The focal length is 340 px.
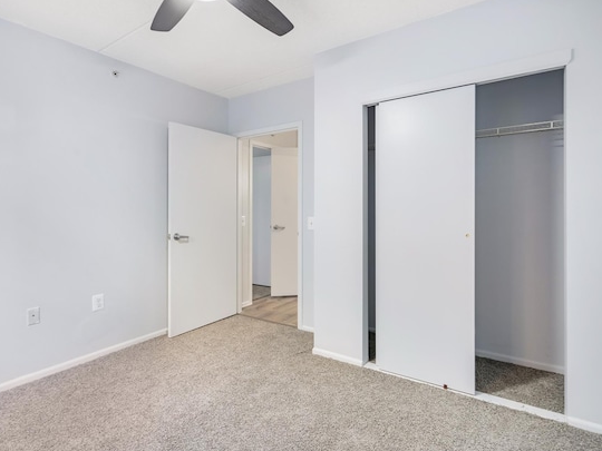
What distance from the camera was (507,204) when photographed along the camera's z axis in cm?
256

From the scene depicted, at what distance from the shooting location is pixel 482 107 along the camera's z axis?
2.60 metres

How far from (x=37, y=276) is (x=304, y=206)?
7.09ft

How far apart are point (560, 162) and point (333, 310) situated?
190 cm

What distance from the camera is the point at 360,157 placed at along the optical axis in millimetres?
2453

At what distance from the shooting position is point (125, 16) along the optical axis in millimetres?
2119

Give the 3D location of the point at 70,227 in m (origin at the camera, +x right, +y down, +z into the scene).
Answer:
(-1.72, 0.02, 2.49)

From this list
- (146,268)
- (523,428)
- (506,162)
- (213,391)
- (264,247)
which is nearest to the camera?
(523,428)

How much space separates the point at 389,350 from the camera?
2399 millimetres

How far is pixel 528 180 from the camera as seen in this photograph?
247 cm

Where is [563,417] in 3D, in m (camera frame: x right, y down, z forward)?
(1.43, 1.04, 1.86)

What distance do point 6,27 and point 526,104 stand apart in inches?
141

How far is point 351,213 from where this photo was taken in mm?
2501

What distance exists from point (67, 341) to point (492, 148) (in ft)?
11.5

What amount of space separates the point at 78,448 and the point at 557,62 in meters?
3.12

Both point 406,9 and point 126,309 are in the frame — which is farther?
point 126,309

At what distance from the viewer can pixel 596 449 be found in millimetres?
1627

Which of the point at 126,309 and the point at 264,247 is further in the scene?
the point at 264,247

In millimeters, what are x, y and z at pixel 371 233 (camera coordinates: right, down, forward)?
(662, 72, 3170)

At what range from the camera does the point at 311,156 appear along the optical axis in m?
3.17

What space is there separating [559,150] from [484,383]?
5.45 feet

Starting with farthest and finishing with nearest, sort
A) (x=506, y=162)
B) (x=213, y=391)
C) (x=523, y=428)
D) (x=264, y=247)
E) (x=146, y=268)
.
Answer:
1. (x=264, y=247)
2. (x=146, y=268)
3. (x=506, y=162)
4. (x=213, y=391)
5. (x=523, y=428)
